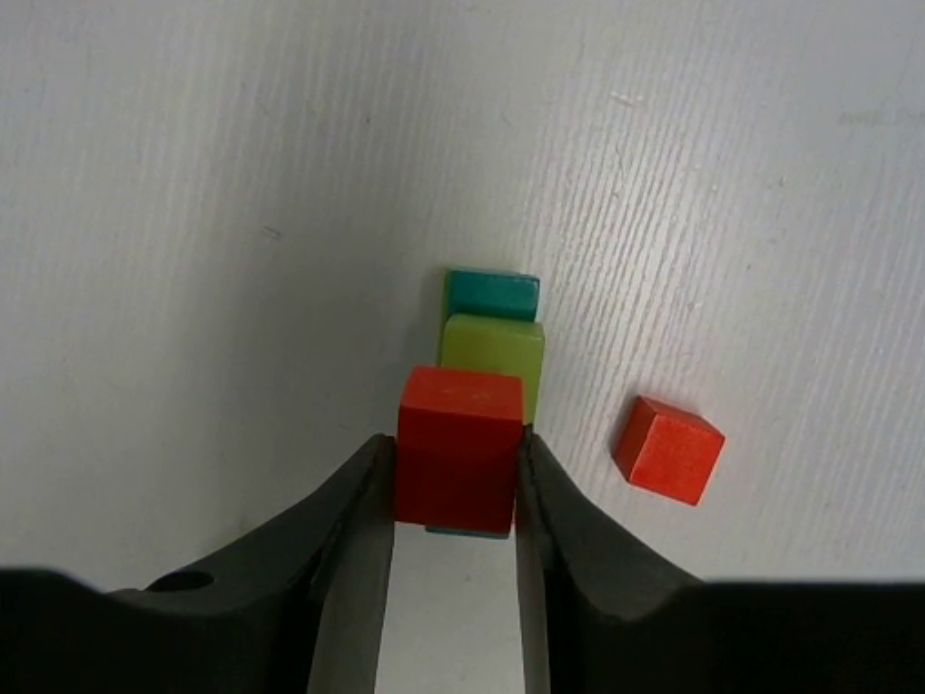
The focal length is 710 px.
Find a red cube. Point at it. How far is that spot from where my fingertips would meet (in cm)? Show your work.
Where the fingertips would meet: pixel (457, 451), depth ~ 14.9 cm
Red cube: pixel (460, 416), depth ~ 13.9 cm
Ahead = object depth - fingertip depth = 13.9 - 14.9 = -1.0 cm
Right of the fingertips ~ 0.1 cm
Down from the fingertips ~ -0.8 cm
Straight-line distance = sqrt(ahead**2 + right**2 + down**2) = sqrt((-1.0)**2 + 0.1**2 + (-0.8)**2) = 1.3 cm
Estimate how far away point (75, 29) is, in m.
0.23
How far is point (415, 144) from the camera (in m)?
0.23
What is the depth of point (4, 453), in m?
0.25
